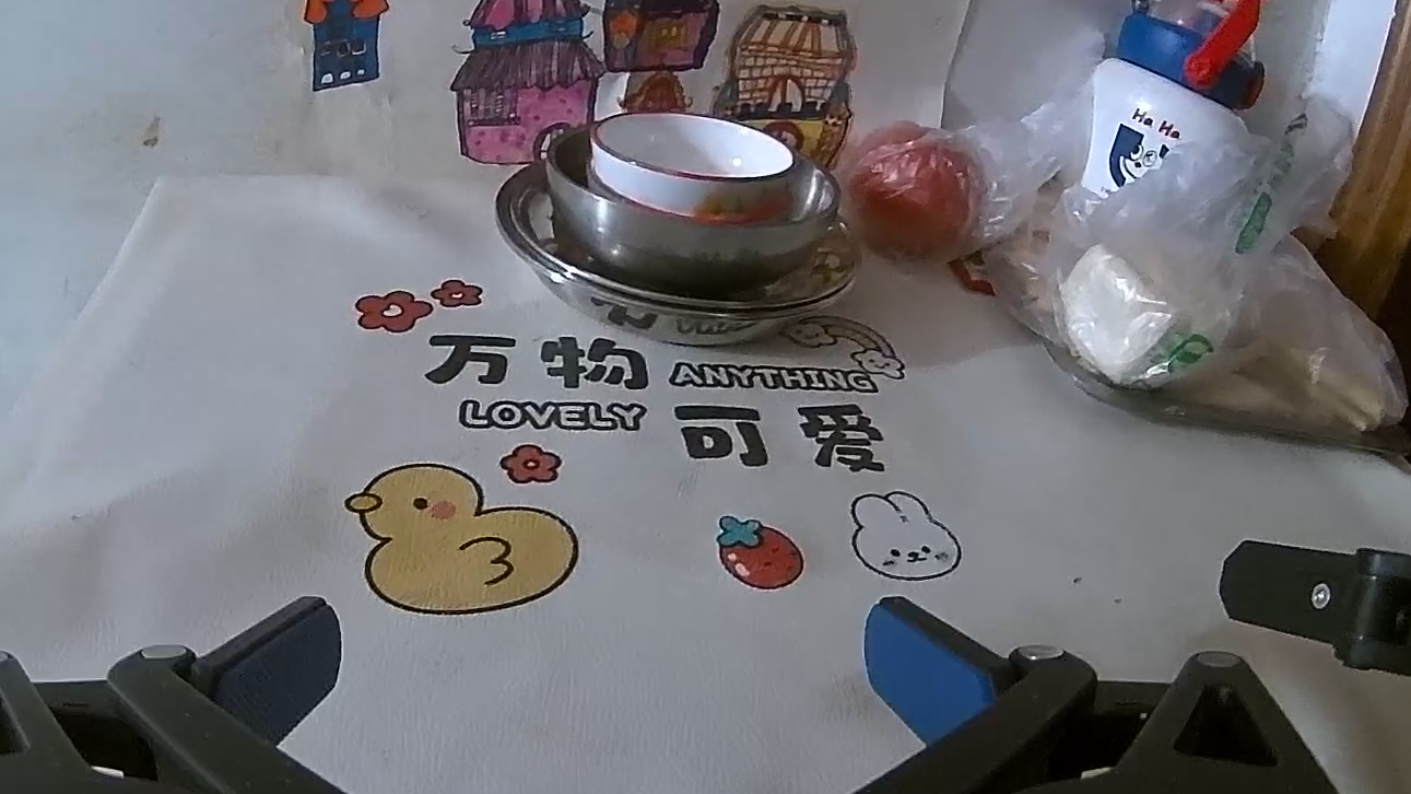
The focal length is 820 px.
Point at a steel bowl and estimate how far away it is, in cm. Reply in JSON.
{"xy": [638, 244], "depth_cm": 30.4}
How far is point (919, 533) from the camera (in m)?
0.262
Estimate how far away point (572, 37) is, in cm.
38.8
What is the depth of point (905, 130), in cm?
38.7
